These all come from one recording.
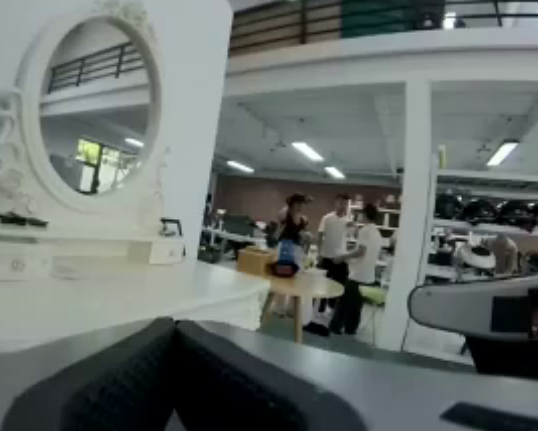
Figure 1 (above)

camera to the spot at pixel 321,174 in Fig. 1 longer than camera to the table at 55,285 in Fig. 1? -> Yep.
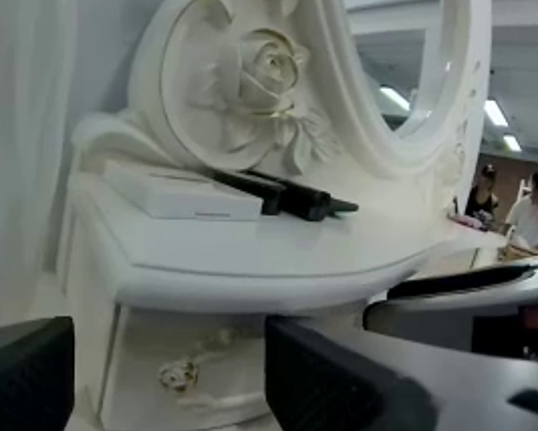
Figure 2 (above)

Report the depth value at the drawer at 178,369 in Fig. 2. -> Maybe 0.10 m.
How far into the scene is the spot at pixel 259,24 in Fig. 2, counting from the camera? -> About 0.21 m from the camera.
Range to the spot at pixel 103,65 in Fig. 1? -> Somewhere near 0.78 m.
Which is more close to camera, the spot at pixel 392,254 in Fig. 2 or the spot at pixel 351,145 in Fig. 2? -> It looks like the spot at pixel 392,254 in Fig. 2 is nearer.
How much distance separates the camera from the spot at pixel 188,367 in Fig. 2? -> I'd estimate 0.11 m.
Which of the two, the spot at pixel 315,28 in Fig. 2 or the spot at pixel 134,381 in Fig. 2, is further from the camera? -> The spot at pixel 315,28 in Fig. 2, I'd say.
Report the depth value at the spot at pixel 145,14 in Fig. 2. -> It's roughly 0.19 m from the lens.
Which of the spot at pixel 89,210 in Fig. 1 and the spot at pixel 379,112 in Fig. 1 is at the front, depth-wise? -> Pretty sure it's the spot at pixel 89,210 in Fig. 1.
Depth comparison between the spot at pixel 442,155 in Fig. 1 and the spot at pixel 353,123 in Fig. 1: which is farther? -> That's the spot at pixel 353,123 in Fig. 1.
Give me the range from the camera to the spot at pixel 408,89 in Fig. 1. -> Estimated at 2.68 m.
